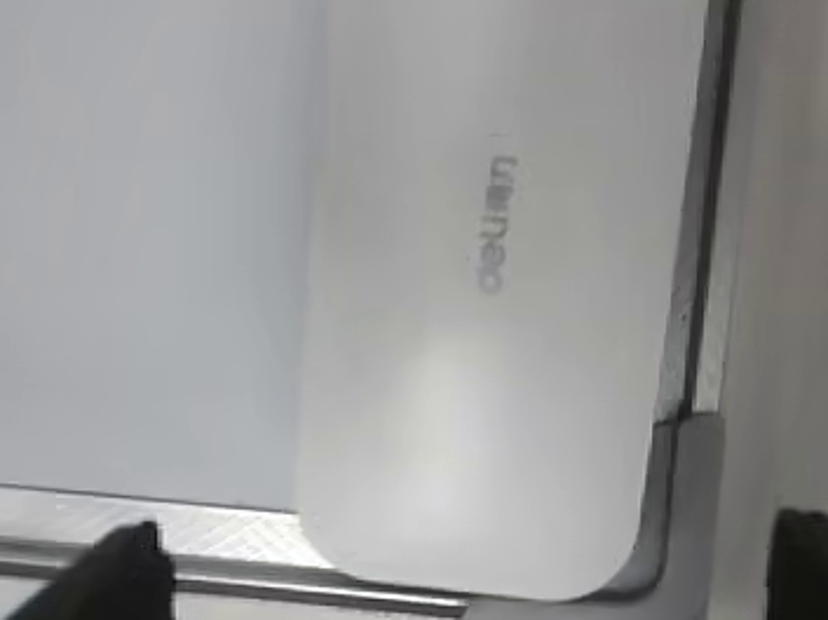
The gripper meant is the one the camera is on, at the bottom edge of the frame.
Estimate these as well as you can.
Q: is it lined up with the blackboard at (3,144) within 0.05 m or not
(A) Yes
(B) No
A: B
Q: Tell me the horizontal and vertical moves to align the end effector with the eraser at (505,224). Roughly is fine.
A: 0.01 m right, 0.01 m up
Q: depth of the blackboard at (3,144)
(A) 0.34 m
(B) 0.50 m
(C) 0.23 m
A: C
